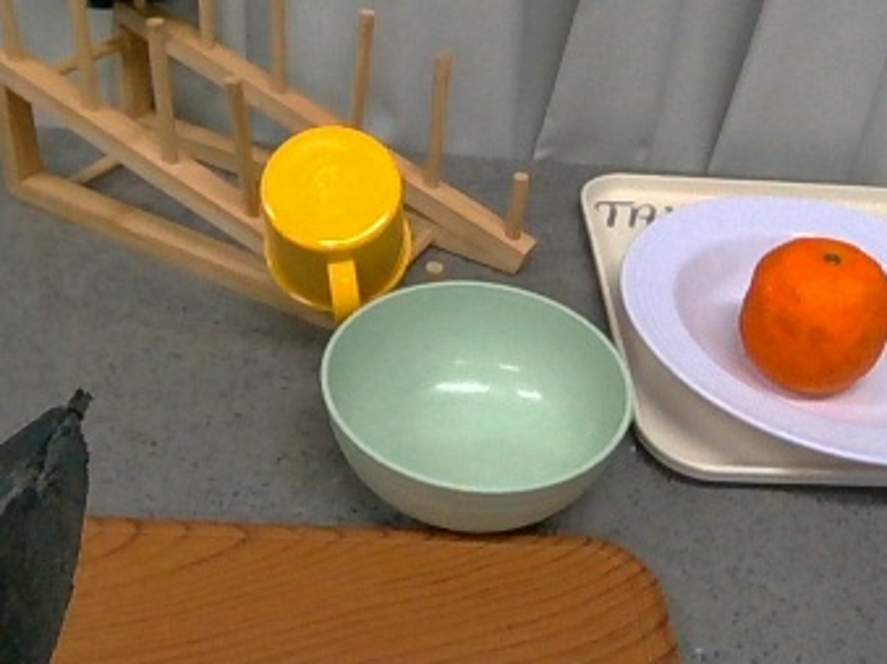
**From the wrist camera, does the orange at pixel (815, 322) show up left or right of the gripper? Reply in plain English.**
Horizontally, the orange at pixel (815, 322) is offset from the gripper to the right.

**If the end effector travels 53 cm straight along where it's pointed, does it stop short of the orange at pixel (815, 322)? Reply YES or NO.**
NO

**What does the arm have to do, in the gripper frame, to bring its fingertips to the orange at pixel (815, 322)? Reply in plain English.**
The hand-frame displacement from the fingertips to the orange at pixel (815, 322) is 18.4 cm to the right, 21.3 cm down and 34.3 cm forward.

